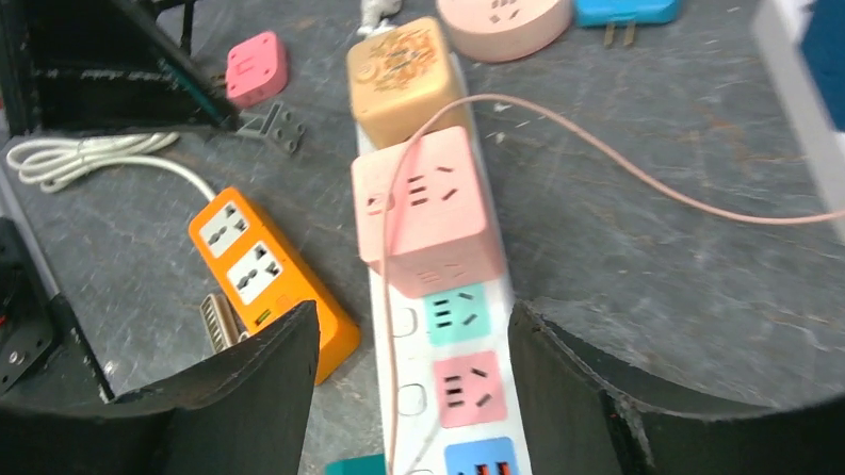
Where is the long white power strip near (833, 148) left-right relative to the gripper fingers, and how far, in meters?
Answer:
0.201 m right or so.
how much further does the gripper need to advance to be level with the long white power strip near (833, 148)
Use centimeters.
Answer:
9.8 cm forward.
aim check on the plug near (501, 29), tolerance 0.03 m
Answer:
No
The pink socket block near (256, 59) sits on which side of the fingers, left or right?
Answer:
Left, as far as I can tell.
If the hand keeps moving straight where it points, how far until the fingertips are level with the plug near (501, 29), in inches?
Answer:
9.3 in along the approach axis.
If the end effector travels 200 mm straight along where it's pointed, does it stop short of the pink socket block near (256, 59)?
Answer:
Yes
